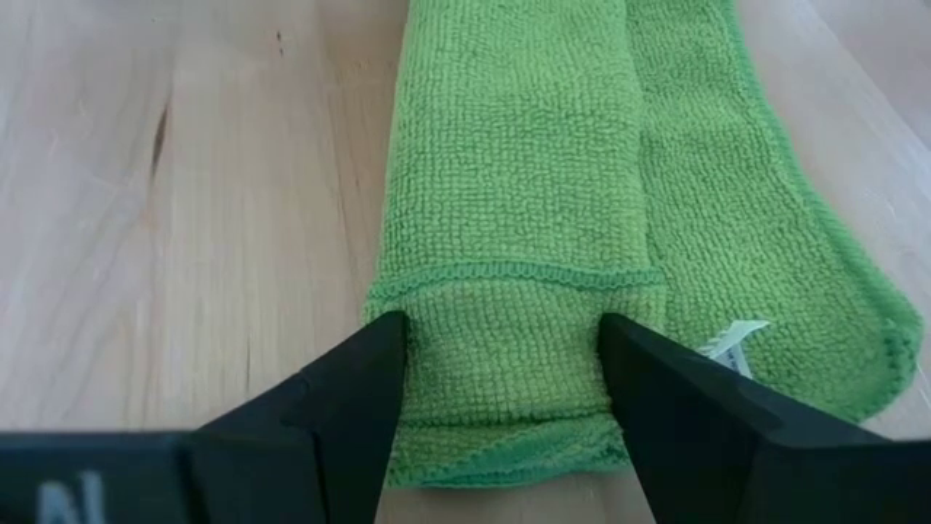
The separation between the fingertips and the green towel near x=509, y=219 measures 3.1 centimetres.
